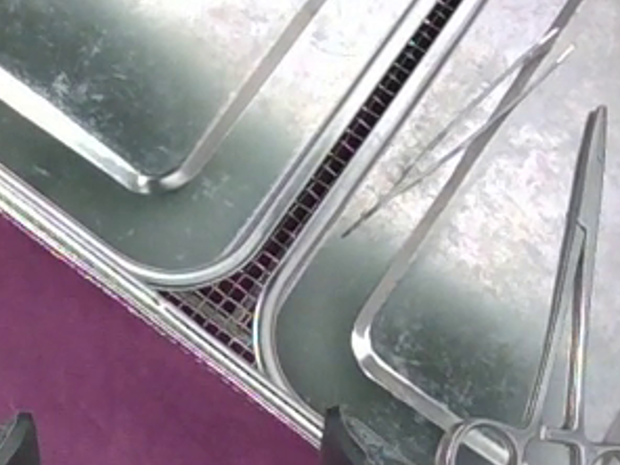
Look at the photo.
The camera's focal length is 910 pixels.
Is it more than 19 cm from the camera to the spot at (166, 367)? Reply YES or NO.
YES.
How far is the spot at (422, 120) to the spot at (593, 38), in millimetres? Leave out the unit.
72
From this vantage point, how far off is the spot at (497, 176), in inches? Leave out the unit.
12.7
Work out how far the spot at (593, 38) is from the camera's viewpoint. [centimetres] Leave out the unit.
34.1
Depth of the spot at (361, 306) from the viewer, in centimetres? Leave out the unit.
30.2
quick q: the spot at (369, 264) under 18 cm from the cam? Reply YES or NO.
NO.
